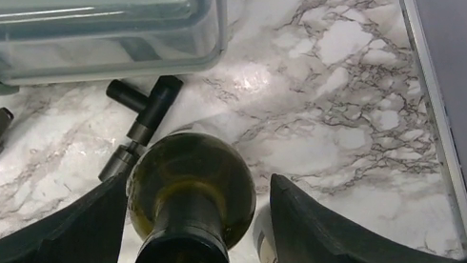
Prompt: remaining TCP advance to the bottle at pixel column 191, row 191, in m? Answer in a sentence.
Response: Only counting the approach direction, the bottle at pixel column 191, row 191 is forward of the fingertip plane by 0.010 m.

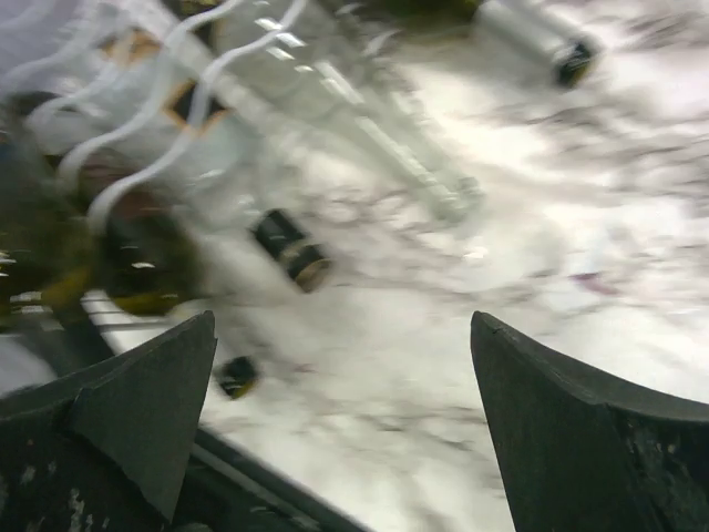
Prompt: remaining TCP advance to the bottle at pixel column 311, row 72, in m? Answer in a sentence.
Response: Only counting the approach direction, the bottle at pixel column 311, row 72 is forward of the fingertip plane by 0.191 m.

